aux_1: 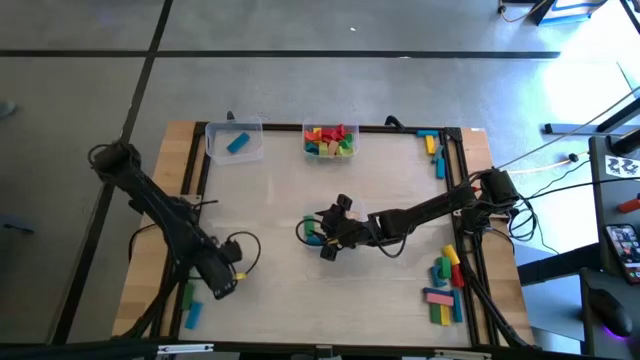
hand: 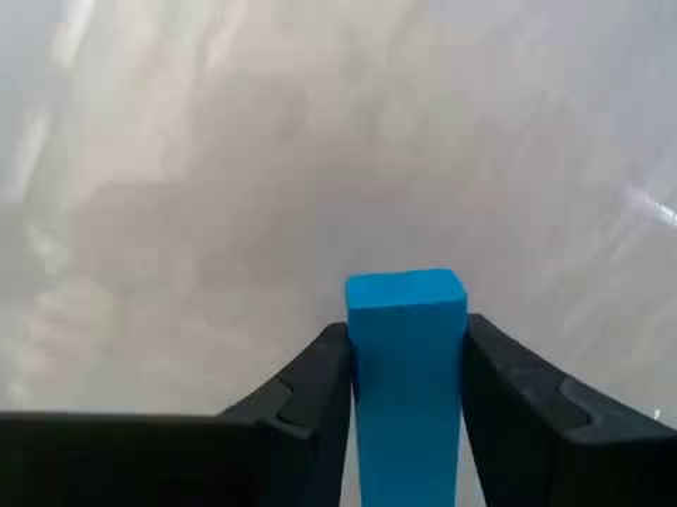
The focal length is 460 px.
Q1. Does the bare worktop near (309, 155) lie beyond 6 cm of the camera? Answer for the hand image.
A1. yes

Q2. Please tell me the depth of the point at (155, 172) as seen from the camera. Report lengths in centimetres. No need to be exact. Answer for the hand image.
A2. about 12 cm

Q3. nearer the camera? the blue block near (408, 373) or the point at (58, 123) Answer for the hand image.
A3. the blue block near (408, 373)

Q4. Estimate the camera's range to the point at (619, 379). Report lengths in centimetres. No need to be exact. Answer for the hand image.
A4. about 18 cm

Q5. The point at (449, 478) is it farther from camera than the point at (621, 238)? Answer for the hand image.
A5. no

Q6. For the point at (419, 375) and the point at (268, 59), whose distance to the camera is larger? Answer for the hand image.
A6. the point at (268, 59)

